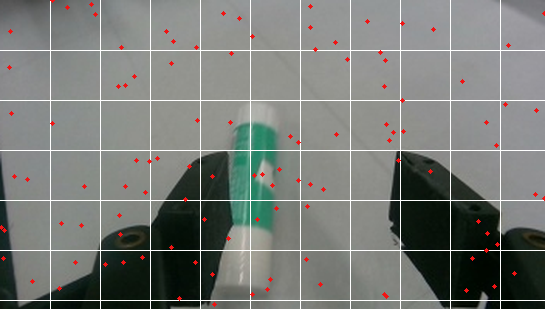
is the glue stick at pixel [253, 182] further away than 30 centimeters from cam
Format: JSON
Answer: {"answer": false}
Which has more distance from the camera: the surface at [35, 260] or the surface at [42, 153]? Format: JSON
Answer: {"answer": "surface at [42, 153]"}
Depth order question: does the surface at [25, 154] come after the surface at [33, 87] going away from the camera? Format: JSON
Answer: {"answer": false}
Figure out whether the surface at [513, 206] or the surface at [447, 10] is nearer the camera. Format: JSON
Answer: {"answer": "surface at [513, 206]"}
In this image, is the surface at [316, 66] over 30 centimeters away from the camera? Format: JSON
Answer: {"answer": false}
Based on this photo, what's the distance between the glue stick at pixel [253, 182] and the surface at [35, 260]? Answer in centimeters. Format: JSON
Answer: {"answer_cm": 13.4}
